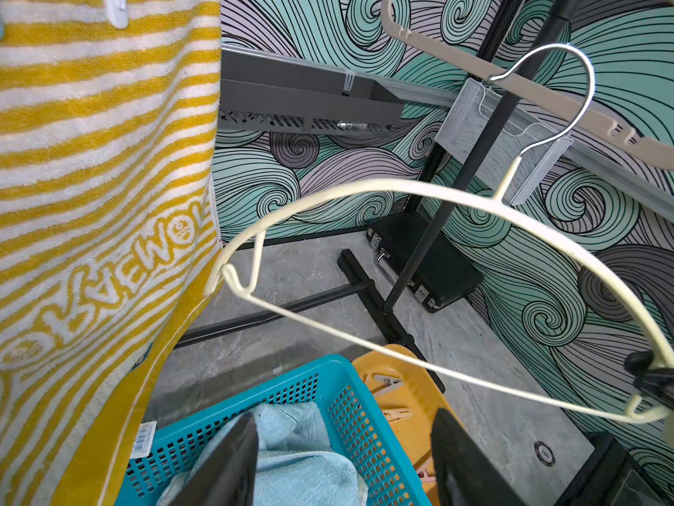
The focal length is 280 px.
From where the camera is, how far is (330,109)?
1.502 feet

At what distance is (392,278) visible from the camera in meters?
0.767

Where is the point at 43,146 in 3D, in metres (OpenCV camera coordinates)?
(-0.155, -0.053, 0.156)

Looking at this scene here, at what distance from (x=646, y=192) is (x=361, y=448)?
0.648 metres

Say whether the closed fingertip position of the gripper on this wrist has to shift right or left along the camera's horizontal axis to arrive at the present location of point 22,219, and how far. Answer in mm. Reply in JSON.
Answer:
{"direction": "left", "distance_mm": 174}

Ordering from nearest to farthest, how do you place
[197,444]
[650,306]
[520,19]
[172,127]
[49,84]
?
[49,84] → [172,127] → [197,444] → [650,306] → [520,19]

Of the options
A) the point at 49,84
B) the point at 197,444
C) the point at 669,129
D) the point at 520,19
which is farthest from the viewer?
the point at 520,19

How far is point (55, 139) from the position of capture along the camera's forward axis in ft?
0.523

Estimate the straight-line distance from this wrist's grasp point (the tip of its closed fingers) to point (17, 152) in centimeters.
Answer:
19.6

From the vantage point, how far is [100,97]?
0.176 m

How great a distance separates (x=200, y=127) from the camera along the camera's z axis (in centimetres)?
28.6

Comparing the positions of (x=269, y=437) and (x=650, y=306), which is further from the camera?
(x=650, y=306)

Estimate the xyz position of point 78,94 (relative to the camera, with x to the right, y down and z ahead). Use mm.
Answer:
(-145, -84, 166)

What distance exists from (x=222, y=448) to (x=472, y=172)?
45.6 cm

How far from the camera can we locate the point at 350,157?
74.6 cm

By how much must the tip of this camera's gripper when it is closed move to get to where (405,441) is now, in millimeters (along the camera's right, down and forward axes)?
(117, 256, 393)

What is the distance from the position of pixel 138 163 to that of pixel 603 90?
0.776m

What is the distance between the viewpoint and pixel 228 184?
639 mm

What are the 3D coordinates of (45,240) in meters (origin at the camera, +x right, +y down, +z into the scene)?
(-0.175, -0.007, 0.176)

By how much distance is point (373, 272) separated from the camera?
768 mm

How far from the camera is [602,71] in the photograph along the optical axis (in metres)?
0.537

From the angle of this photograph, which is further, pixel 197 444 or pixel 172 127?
pixel 197 444

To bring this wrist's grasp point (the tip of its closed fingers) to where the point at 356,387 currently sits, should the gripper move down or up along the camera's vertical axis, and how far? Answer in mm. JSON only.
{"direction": "down", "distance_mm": 140}

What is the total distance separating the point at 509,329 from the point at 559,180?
0.377 metres

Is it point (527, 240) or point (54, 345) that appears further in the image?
point (527, 240)

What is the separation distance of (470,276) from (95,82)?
31.27 inches

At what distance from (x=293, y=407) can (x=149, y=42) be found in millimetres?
424
